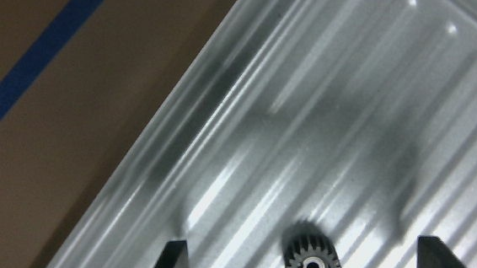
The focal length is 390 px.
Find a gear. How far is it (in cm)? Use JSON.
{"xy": [312, 259], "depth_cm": 14.9}
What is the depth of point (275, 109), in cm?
15.6
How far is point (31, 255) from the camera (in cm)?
16.2
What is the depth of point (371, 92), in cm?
15.6
